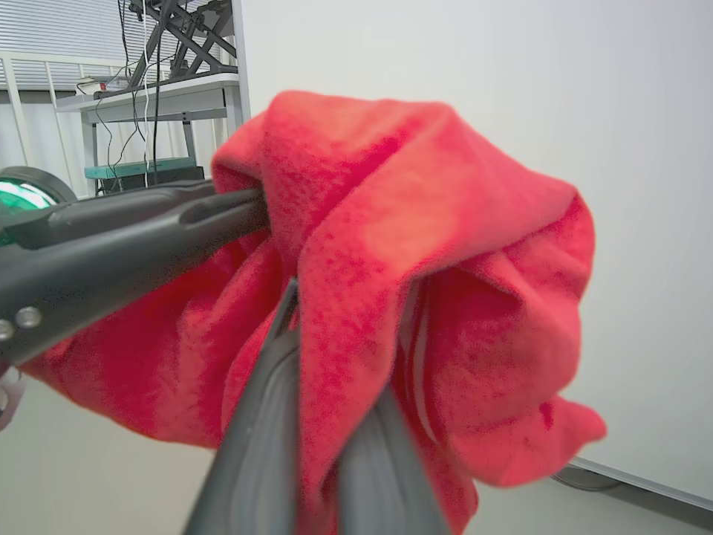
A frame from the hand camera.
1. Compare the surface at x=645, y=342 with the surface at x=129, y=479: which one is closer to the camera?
surface at x=645, y=342
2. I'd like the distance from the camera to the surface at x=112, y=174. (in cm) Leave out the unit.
145.6
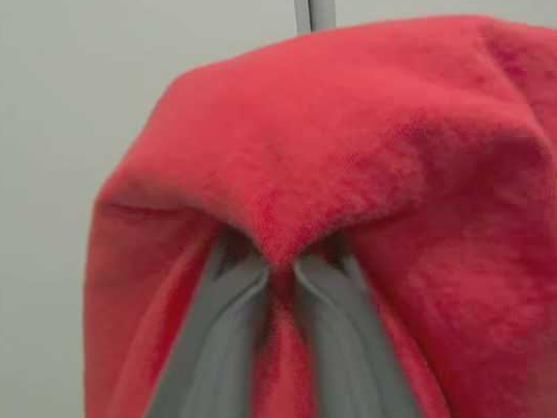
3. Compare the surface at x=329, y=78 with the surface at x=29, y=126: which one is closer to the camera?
surface at x=329, y=78
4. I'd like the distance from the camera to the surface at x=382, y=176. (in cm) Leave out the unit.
8.6
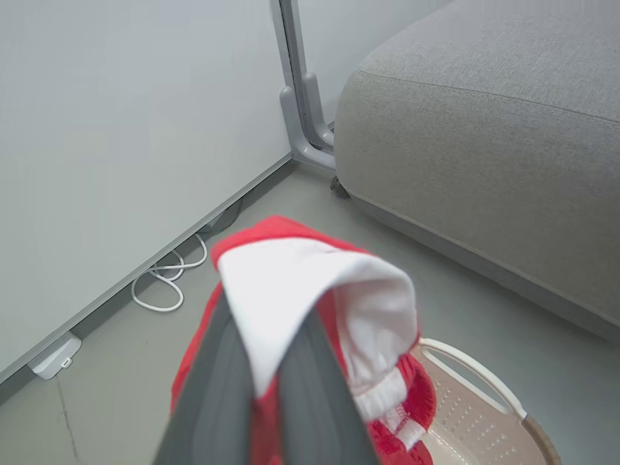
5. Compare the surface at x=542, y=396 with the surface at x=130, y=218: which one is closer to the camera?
surface at x=542, y=396
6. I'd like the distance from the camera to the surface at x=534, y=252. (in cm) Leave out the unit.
41.8
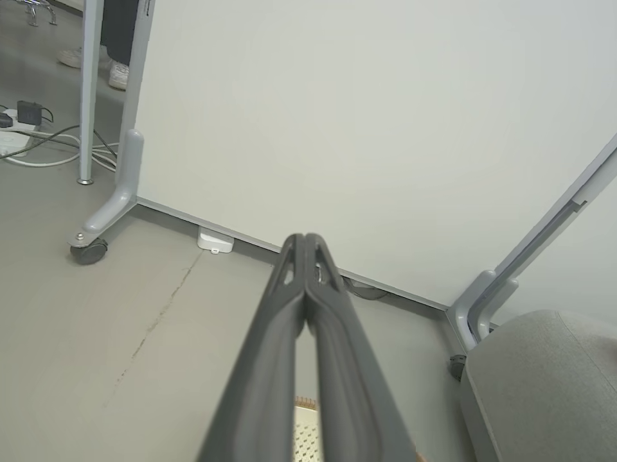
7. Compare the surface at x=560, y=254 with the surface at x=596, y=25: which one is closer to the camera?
surface at x=596, y=25
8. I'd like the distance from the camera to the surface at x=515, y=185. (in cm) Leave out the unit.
71.6
